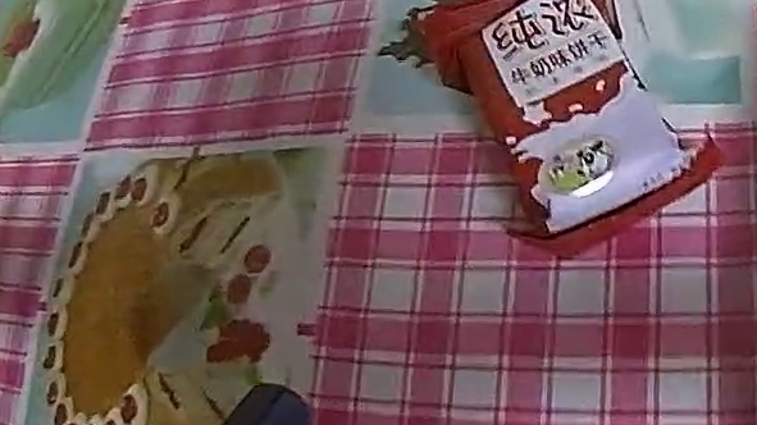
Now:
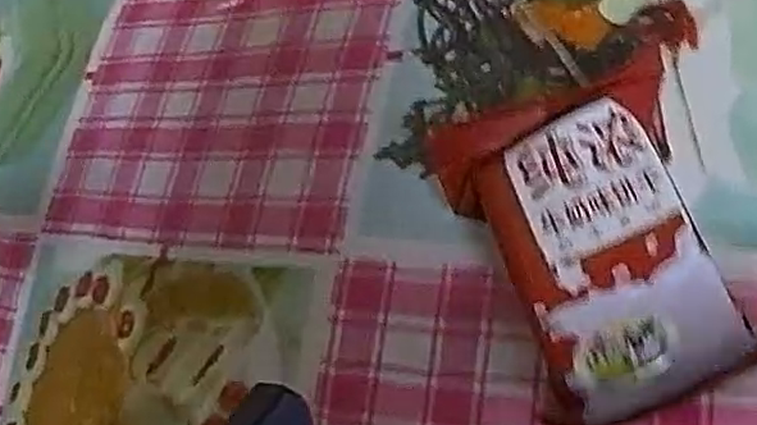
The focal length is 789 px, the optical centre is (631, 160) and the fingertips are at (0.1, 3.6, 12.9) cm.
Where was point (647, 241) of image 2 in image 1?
[595, 82]
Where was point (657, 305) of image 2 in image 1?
[605, 130]
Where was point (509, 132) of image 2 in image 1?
[486, 15]
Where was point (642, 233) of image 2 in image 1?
[592, 77]
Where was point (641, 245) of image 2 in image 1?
[591, 85]
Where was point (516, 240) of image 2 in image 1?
[491, 92]
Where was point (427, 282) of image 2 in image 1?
[422, 146]
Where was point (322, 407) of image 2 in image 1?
[332, 257]
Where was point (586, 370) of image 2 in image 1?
[548, 184]
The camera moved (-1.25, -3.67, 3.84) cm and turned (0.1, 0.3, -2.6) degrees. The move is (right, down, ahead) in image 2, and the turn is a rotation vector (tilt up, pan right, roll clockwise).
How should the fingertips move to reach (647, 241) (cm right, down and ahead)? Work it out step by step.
Match in image 1: (595, 82)
Lens distortion: small
Corrected for the turn = (595, 82) rotated by (-0.1, -0.3, 2.6) degrees = (594, 82)
Shift in y = 82 − 241 = -159 px
Pixels from centre = 82 − 160 = -78 px
Depth = (focal length × move down − pixels from centre × move ahead) / shift = (789 × (-3.67) − (-78) × 3.84) / (-159) = (-2895.63 − (-299.52)) / (-159) = -2596.11 / (-159) = 16.3 cm
Right of the camera = (x − centre x) × depth / focal length = (647 − 631) × 16.3 / 789 = 0.3 cm
Down from the camera = (y − centre y) × depth / focal length = (241 − 160) × 16.3 / 789 = 1.7 cm
From the fingertips = (right, down, depth) − fingertips = (0.3, 1.7, 16.3) − (0.1, 3.6, 12.9) = (0.2, -1.9, 3.4) cm
Between the fingers? no
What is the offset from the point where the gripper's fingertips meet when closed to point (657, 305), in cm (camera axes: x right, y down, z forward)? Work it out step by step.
Match in image 1: (605, 130)
Lens distortion: small
Corrected for the turn = (605, 130) rotated by (-0.1, -0.3, 2.6) degrees = (602, 130)
Shift in y = 130 − 305 = -175 px
Pixels from centre = 130 − 160 = -30 px
Depth = (focal length × move down − pixels from centre × move ahead) / shift = (789 × (-3.67) − (-30) × 3.84) / (-175) = (-2895.63 − (-115.2)) / (-175) = -2780.43 / (-175) = 15.9 cm
Right of the camera = (x − centre x) × depth / focal length = (657 − 631) × 15.9 / 789 = 0.5 cm
Down from the camera = (y − centre y) × depth / focal length = (305 − 160) × 15.9 / 789 = 2.9 cm
From the fingertips = (right, down, depth) − fingertips = (0.5, 2.9, 15.9) − (0.1, 3.6, 12.9) = (0.4, -0.7, 3.0) cm
Between the fingers? no
